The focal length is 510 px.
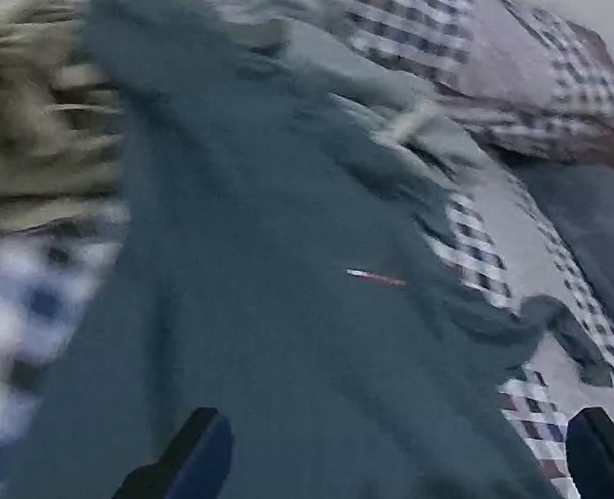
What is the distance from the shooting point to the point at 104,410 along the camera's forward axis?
0.802 ft

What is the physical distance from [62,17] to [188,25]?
4.97 inches

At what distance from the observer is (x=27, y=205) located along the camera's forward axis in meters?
0.31

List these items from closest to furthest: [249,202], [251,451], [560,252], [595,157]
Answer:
[251,451]
[249,202]
[560,252]
[595,157]

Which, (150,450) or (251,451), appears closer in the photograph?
(150,450)

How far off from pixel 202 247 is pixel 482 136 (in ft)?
2.84

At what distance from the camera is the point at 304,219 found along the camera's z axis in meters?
0.43

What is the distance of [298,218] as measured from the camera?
0.43 meters

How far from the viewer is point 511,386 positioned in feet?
1.73

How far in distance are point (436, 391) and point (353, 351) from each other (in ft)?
0.28

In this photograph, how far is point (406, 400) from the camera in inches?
14.77

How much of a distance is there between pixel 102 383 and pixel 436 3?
89.3cm

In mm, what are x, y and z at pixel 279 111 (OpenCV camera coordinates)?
(-28, -129, 471)

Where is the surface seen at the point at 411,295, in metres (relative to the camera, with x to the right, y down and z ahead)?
(0.098, 0.043, 0.475)

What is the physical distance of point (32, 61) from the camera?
0.34m

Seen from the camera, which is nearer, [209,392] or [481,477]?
[209,392]

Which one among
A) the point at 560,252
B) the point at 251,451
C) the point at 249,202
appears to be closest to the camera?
the point at 251,451

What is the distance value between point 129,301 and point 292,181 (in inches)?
7.65

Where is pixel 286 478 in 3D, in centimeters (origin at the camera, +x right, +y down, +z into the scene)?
(-1.5, 13.1, 27.6)

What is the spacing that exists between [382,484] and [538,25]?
115.1 centimetres

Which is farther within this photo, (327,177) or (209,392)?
(327,177)

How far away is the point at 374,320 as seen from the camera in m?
0.42

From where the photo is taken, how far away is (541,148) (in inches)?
43.15
